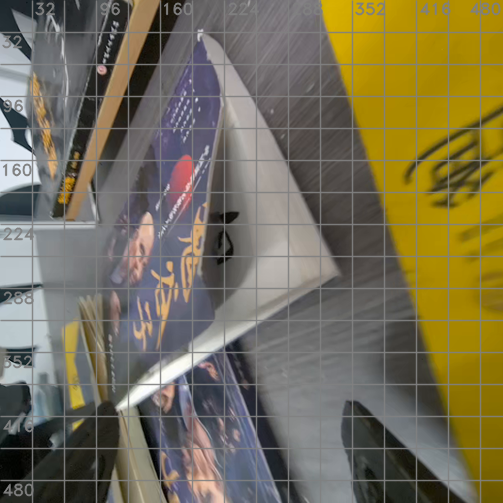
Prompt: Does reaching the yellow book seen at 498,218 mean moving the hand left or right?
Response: right

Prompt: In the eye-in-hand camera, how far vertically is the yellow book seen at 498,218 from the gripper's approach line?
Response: up 64 millimetres

